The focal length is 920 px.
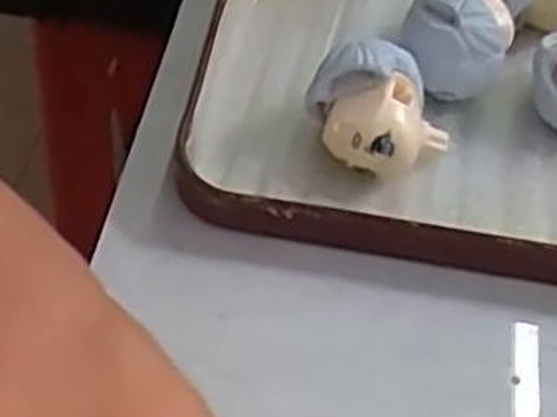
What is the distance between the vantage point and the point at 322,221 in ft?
0.58

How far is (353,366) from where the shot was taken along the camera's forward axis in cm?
16.9

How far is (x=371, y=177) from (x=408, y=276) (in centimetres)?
2.3

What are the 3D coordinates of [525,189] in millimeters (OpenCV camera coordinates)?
(52, -4, 192)

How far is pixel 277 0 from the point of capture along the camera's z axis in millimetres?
227

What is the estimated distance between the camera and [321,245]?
184 mm

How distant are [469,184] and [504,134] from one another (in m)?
0.01

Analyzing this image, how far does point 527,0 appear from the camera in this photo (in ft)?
0.69

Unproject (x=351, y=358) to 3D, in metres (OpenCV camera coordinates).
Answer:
(0.014, 0.028, 0.169)

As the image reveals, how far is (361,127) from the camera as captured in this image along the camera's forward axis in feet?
0.59

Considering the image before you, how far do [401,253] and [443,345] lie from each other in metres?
0.02

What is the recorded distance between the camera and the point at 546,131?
197 mm

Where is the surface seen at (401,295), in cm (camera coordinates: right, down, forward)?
(2.4, 1.7, 17.9)

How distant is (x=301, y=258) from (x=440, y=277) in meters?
0.03

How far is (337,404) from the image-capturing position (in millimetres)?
165

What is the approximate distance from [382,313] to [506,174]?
43mm

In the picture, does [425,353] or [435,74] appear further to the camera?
[435,74]

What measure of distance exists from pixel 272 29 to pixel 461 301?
8.4 cm

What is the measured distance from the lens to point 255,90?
0.687ft
